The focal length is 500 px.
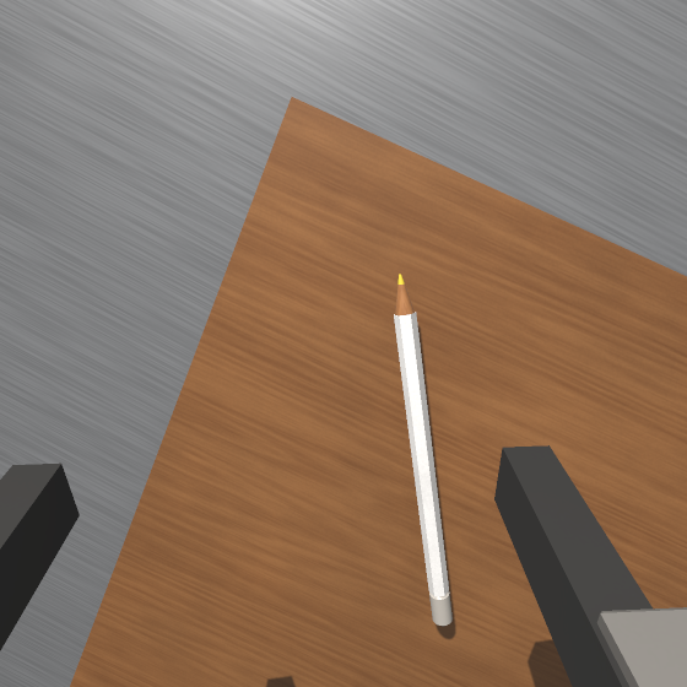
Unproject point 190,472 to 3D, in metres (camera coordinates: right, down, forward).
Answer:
(-0.061, 0.051, 0.198)

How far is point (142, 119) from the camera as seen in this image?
6.70 inches

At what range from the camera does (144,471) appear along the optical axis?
20.1 centimetres

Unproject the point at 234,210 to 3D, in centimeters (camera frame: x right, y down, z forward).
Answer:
(-3.8, -4.6, 17.4)

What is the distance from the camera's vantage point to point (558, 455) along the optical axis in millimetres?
180

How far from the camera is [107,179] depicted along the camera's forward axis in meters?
0.176

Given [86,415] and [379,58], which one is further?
[86,415]

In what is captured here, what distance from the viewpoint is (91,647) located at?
223 mm

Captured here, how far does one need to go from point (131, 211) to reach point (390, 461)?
0.131 metres

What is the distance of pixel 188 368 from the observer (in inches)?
7.43

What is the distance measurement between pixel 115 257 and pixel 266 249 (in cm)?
5.7

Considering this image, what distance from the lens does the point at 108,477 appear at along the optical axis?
20.3 cm

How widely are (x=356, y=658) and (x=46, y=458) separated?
15.3 centimetres

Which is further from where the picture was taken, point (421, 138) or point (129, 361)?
point (129, 361)

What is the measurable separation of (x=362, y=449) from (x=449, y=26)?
0.144m

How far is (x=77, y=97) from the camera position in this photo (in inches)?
6.73
